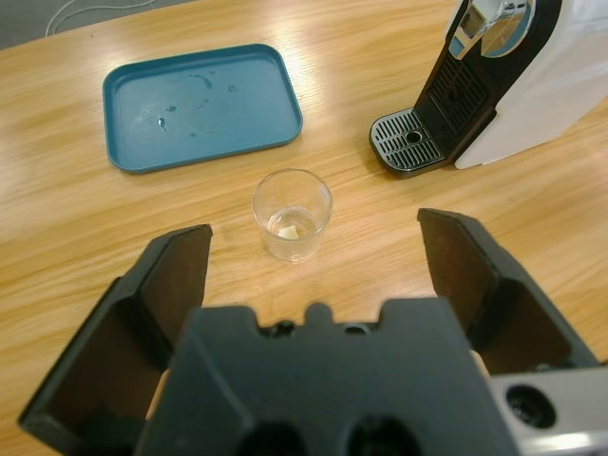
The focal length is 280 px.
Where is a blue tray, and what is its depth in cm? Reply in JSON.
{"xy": [204, 105], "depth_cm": 37.3}
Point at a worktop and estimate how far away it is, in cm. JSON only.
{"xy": [77, 218], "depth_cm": 31.7}
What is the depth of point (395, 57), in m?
0.424
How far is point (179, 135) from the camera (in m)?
0.357
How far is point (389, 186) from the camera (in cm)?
35.7
